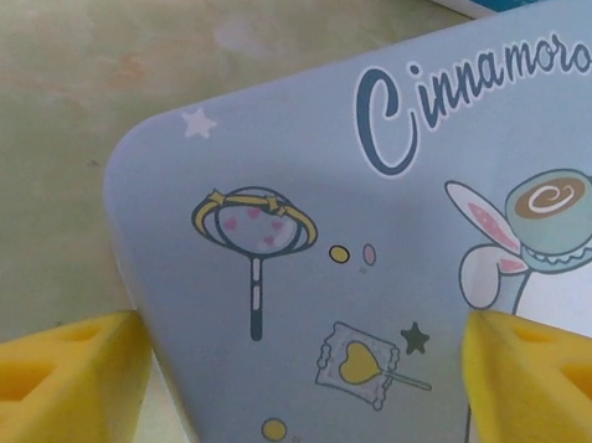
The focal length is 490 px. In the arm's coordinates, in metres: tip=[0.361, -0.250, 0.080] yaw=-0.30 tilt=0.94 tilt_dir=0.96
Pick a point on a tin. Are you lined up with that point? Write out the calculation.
Tin: at (399, 228)
Spot straight below the gripper: (304, 304)
Error right in the picture ≈ 0.017 m
Error up in the picture ≈ 0.015 m
Picture right, in the arm's axes = (cos(yaw), sin(yaw)) = (cos(-0.30), sin(-0.30)) = (0.955, -0.296)
Picture up, in the arm's axes = (-sin(yaw), cos(yaw)) = (0.296, 0.955)
Move = error right · picture right + error up · picture up = 0.017 · (0.955, -0.296) + 0.015 · (0.296, 0.955) = (0.021, 0.009) m
Goal = tip + move = (0.361, -0.250) + (0.021, 0.009) = (0.382, -0.241) m
Distance to move = √(0.021² + 0.009²) = 0.023 m
Lined up (within 0.02 m)? 0.023 ≥ 0.02, so no
